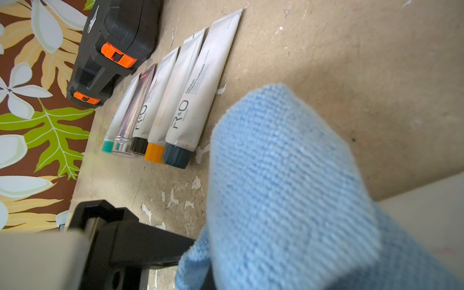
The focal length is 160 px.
In image coordinates where y increases downward, which object has the bigger y value: the tube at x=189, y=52 or the cap at x=176, y=155?
the cap
Which way should the gripper drift, right or left, to steer clear of the black case at x=121, y=22?
right
